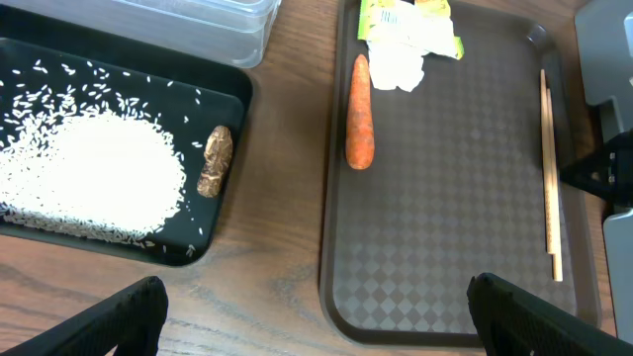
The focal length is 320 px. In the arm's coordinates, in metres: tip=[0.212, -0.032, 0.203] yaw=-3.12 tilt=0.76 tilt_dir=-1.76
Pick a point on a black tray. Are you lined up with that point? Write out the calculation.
Black tray: at (433, 222)
Where the gripper would land, going straight down: (271, 278)
Gap right in the image ≈ 0.167 m
Gap up in the image ≈ 0.058 m
Image right, in the arm's axes = (cos(yaw), sin(yaw)) = (cos(-3.12), sin(-3.12)) = (-1.000, -0.022)
Image up, in the arm's axes = (-sin(yaw), cos(yaw)) = (0.022, -1.000)
Move = gap right × image right + gap up × image up = 0.167 × (-1.000, -0.022) + 0.058 × (0.022, -1.000) = (-0.166, -0.062) m
Target = tip + move = (0.212, -0.032) + (-0.166, -0.062) = (0.046, -0.094) m
Length of the move = √((-0.166)² + (-0.062)²) = 0.177 m
Lined up (within 0.02 m)? 0.177 ≥ 0.02, so no
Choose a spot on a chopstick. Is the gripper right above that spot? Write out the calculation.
Chopstick: at (550, 177)
Where the gripper would land, going straight down: (271, 278)
Gap right in the image ≈ 0.325 m
Gap up in the image ≈ 0.117 m
Image right, in the arm's axes = (cos(yaw), sin(yaw)) = (cos(-3.12), sin(-3.12)) = (-1.000, -0.022)
Image up, in the arm's axes = (-sin(yaw), cos(yaw)) = (0.022, -1.000)
Move = gap right × image right + gap up × image up = 0.325 × (-1.000, -0.022) + 0.117 × (0.022, -1.000) = (-0.322, -0.124) m
Target = tip + move = (0.212, -0.032) + (-0.322, -0.124) = (-0.110, -0.156) m
Length of the move = √((-0.322)² + (-0.124)²) = 0.345 m
Lined up (within 0.02 m)? 0.345 ≥ 0.02, so no
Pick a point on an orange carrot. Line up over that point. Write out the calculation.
Orange carrot: at (359, 142)
Where the gripper would land, going straight down: (271, 278)
Gap right in the image ≈ 0.078 m
Gap up in the image ≈ 0.128 m
Image right, in the arm's axes = (cos(yaw), sin(yaw)) = (cos(-3.12), sin(-3.12)) = (-1.000, -0.022)
Image up, in the arm's axes = (-sin(yaw), cos(yaw)) = (0.022, -1.000)
Move = gap right × image right + gap up × image up = 0.078 × (-1.000, -0.022) + 0.128 × (0.022, -1.000) = (-0.075, -0.130) m
Target = tip + move = (0.212, -0.032) + (-0.075, -0.130) = (0.137, -0.162) m
Length of the move = √((-0.075)² + (-0.130)²) = 0.150 m
Lined up before the move (within 0.02 m)? 0.150 ≥ 0.02, so no
